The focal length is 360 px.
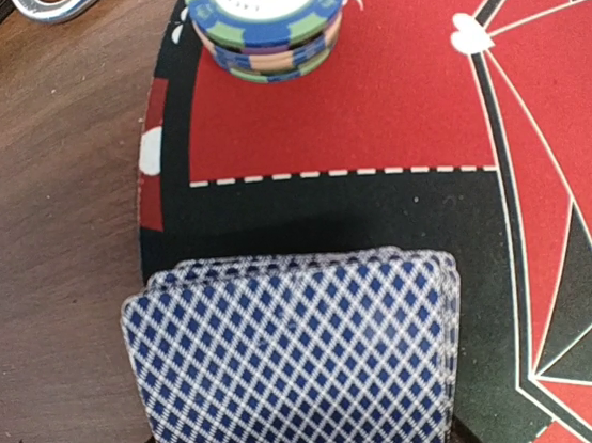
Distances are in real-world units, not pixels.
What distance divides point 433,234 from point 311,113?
47 millimetres

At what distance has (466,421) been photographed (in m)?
0.09

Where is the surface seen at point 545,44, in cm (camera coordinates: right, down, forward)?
(8.8, -6.5, 9.7)

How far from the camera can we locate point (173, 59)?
9.8 centimetres

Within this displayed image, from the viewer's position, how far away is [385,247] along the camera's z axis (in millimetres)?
93

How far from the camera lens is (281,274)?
6.1 cm

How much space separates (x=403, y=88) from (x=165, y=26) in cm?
7.9

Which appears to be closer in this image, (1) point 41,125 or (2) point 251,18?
(2) point 251,18

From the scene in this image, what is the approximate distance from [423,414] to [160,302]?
0.173 ft

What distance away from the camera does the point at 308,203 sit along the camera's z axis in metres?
0.09

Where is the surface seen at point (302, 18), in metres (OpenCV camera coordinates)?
(0.001, -0.046, 0.073)

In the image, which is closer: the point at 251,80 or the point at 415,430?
the point at 415,430

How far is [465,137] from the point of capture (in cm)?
9.5

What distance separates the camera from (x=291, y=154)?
0.10 meters

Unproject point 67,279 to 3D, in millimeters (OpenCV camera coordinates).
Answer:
(-72, 17, 97)

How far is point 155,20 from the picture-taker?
0.337ft

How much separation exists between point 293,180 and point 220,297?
44 mm

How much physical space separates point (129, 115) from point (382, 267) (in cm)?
8.7

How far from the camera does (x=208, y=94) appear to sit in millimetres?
97

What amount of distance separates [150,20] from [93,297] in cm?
9.2

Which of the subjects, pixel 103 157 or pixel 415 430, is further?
pixel 103 157
